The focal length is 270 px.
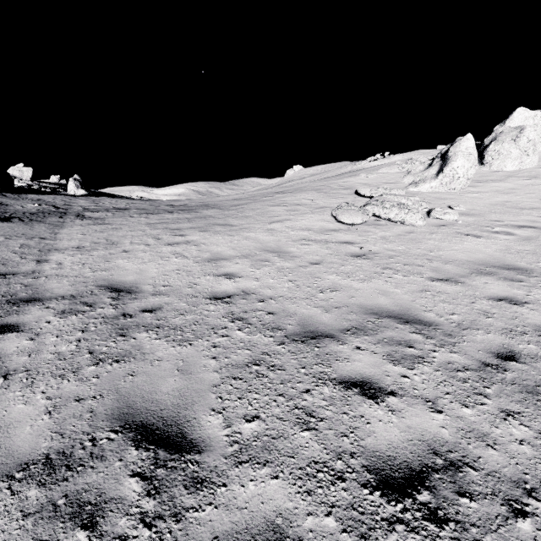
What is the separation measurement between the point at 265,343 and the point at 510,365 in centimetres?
343

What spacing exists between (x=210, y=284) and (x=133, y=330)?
2.04 metres

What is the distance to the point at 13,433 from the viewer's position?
279 cm

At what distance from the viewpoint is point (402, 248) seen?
7.99 m

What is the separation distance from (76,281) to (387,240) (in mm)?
8747

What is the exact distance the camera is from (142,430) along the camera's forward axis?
2.81 m

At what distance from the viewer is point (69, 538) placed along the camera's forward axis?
2.01m

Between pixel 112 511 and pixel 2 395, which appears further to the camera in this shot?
pixel 2 395

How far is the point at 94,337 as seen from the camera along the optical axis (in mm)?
4359

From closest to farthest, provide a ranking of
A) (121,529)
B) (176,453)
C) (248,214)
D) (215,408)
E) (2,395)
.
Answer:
(121,529) < (176,453) < (215,408) < (2,395) < (248,214)

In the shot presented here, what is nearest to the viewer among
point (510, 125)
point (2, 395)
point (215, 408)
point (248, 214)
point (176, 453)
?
point (176, 453)

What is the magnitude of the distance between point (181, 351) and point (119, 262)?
4.83 m

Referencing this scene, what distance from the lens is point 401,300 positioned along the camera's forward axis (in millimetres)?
5387

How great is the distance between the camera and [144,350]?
4043 millimetres

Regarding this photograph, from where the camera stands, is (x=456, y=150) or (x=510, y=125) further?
(x=510, y=125)

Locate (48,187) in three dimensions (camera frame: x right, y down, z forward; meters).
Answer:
(-25.37, -9.52, 30.92)

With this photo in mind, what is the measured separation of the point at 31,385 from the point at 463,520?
4.74 m

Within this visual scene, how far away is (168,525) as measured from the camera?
6.86 feet

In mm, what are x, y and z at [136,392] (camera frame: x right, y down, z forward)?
(-1626, 1483, 3283)

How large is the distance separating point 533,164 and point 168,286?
19.0 m

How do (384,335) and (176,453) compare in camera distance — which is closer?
(176,453)

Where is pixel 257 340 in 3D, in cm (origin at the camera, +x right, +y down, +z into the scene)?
(-21, 109, 425)

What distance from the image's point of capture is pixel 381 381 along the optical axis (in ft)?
11.3
